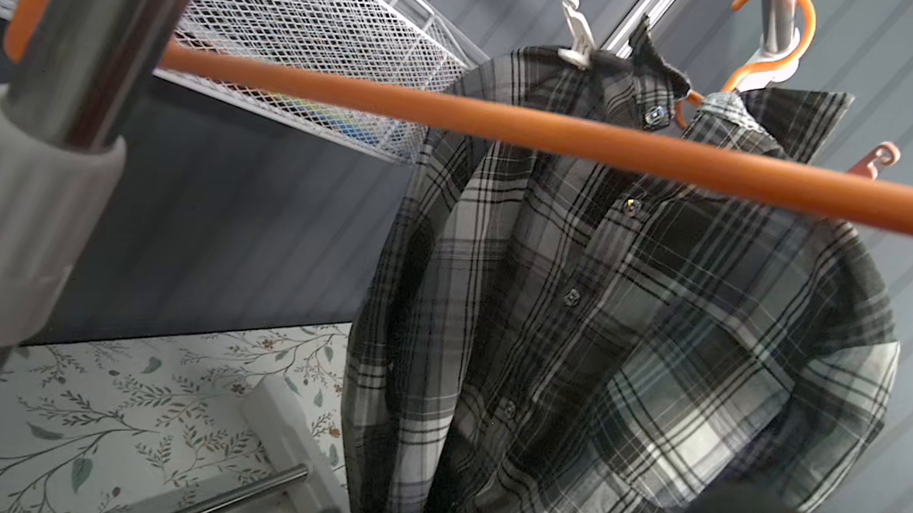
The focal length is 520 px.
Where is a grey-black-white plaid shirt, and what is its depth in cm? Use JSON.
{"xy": [615, 340], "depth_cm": 38.2}
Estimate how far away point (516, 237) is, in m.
0.427
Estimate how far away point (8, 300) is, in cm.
11.2
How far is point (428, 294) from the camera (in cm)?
42.1
